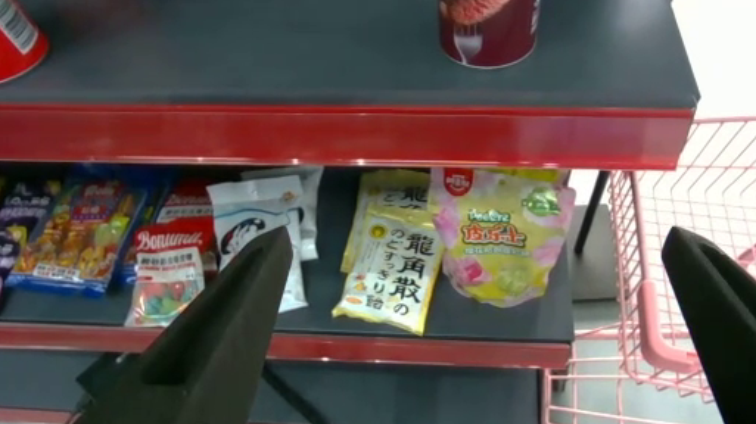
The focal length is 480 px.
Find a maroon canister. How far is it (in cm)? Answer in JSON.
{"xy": [487, 22], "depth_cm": 28.0}
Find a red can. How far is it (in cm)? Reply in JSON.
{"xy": [5, 37], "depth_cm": 31.6}
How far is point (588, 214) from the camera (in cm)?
120.9
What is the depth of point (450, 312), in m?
0.69
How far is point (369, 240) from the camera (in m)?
0.73
